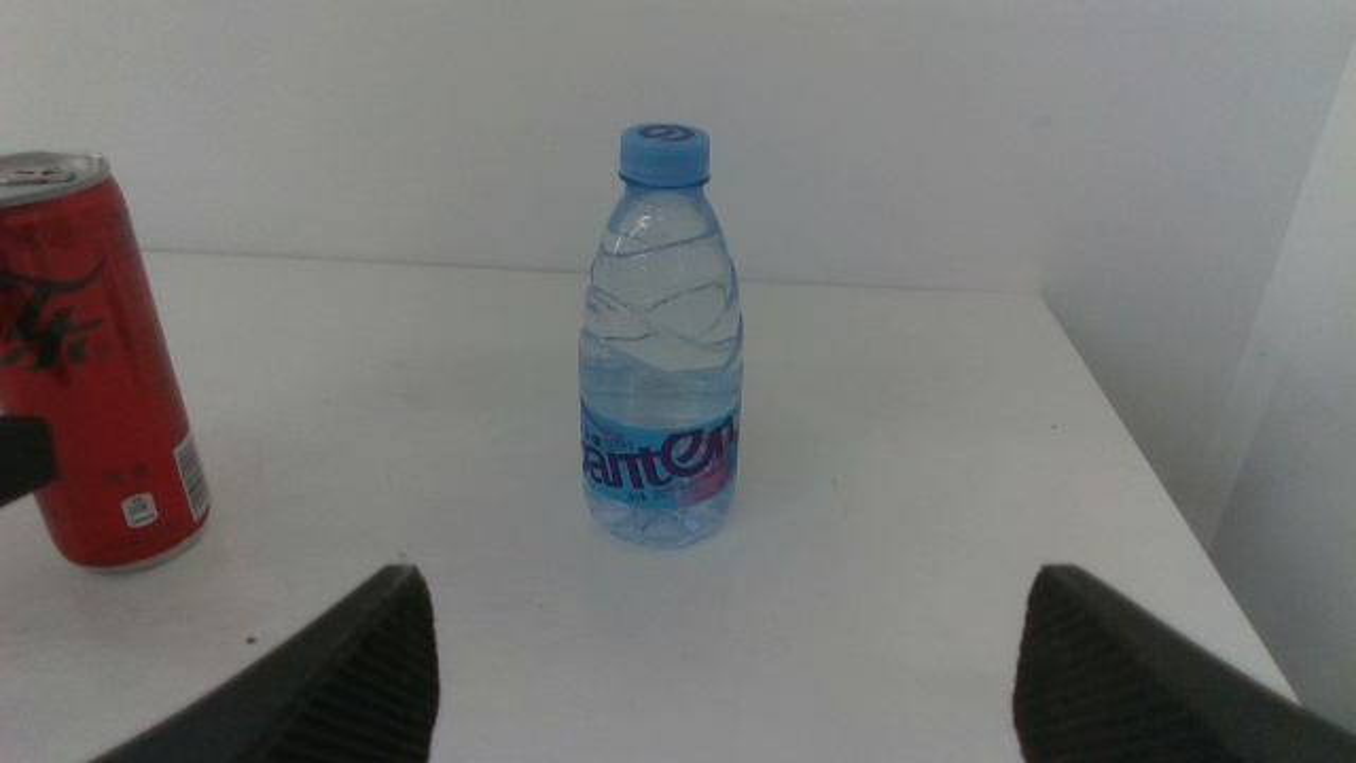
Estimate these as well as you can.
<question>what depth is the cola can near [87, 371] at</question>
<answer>32.7 cm</answer>
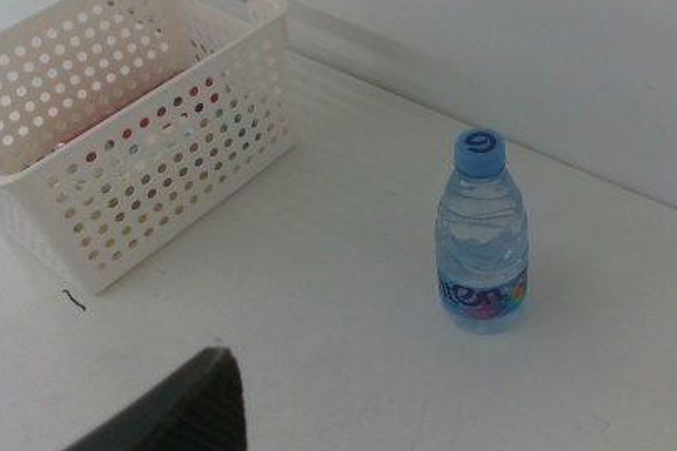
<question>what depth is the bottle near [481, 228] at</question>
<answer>46.6 cm</answer>
